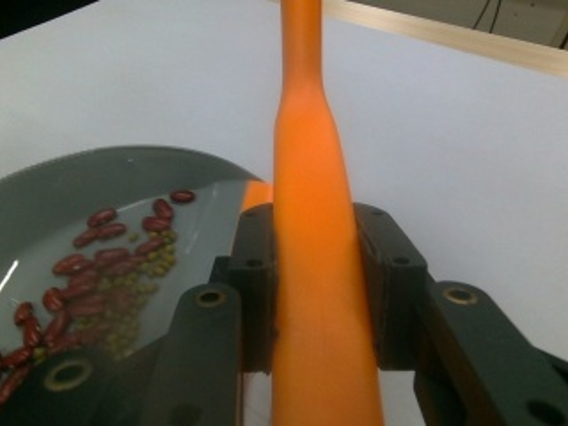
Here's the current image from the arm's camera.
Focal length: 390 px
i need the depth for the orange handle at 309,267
8.9 centimetres
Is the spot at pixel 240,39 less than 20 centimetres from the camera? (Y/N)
N
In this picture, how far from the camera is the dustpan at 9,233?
19.1 centimetres
